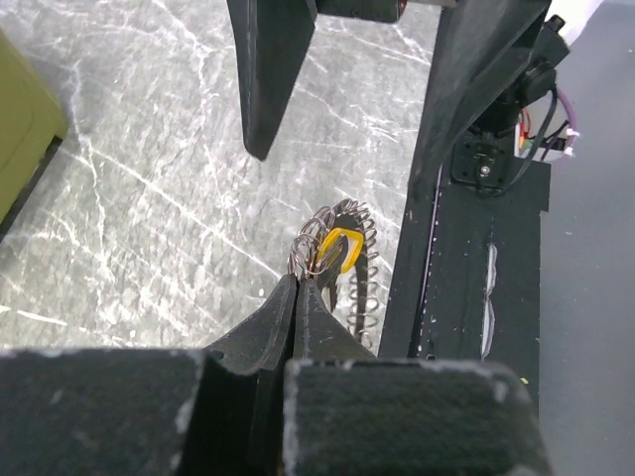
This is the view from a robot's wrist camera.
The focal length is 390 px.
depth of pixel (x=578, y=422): 35.5 cm
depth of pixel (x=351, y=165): 47.8 cm
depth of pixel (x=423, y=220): 44.8 cm
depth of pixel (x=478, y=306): 40.1 cm
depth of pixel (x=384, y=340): 39.6 cm
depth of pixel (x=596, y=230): 42.5 cm
